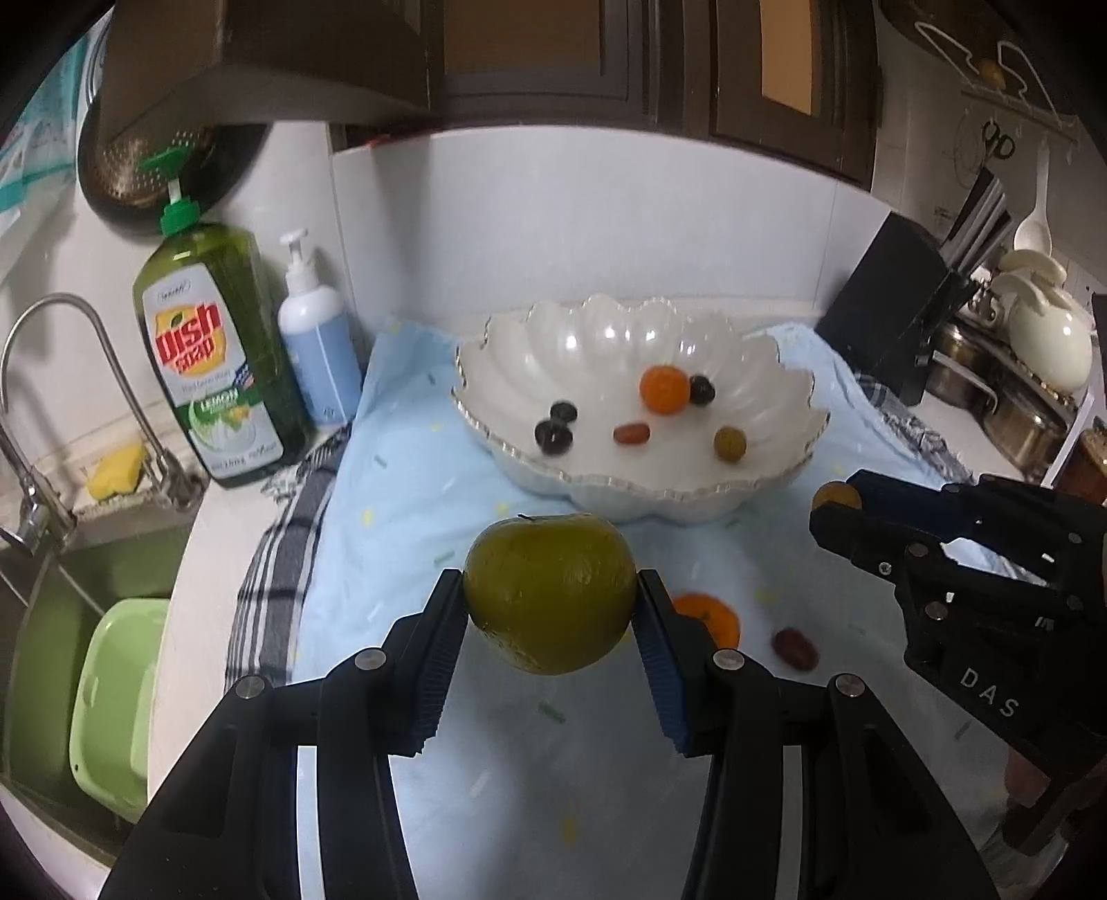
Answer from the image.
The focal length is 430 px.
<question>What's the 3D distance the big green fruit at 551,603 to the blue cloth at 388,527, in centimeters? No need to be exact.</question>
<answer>Straight line: 21 centimeters.</answer>
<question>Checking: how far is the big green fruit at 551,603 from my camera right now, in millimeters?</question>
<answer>Close to 95 millimeters.</answer>
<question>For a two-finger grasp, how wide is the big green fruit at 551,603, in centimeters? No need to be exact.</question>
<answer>4 centimeters, roughly.</answer>
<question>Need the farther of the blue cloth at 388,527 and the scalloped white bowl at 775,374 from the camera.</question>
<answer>The scalloped white bowl, I'd say.</answer>
